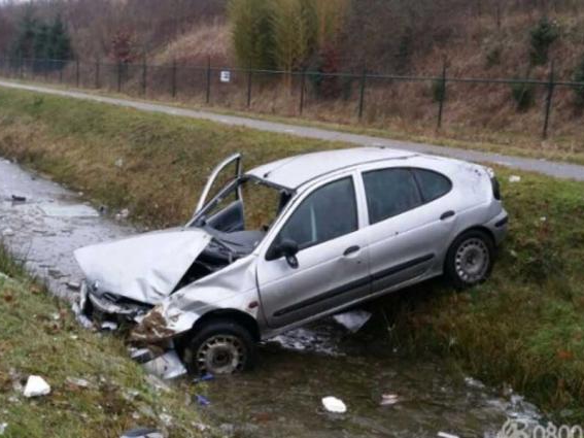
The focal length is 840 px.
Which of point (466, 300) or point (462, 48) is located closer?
point (466, 300)

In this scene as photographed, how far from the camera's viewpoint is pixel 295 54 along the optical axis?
123ft

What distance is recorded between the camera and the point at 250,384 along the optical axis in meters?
7.30

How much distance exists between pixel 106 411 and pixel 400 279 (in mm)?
3479

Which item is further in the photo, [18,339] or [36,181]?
[36,181]

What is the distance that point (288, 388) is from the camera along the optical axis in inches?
289

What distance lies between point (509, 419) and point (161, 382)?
2.82m

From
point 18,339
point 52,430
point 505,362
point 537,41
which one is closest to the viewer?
point 52,430

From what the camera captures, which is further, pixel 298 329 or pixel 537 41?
pixel 537 41

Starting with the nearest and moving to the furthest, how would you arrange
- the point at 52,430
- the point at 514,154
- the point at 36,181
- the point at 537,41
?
the point at 52,430 → the point at 514,154 → the point at 36,181 → the point at 537,41

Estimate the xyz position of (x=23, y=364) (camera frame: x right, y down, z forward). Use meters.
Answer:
(-1.87, 1.01, 5.86)

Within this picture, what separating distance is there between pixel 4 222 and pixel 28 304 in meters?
7.73

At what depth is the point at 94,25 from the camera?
262ft

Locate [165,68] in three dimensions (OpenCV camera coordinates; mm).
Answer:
(-6614, -7856, 43841)

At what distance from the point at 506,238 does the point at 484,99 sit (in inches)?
786

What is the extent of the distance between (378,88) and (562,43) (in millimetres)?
7011

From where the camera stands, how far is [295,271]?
749 centimetres

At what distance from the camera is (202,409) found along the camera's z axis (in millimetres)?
6560

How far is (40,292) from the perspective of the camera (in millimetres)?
8612

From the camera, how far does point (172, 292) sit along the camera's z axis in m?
7.42

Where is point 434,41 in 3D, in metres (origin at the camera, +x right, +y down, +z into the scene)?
(6.25, -7.79, 36.62)

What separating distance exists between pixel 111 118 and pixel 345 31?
61.9ft

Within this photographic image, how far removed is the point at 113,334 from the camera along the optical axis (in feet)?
24.5
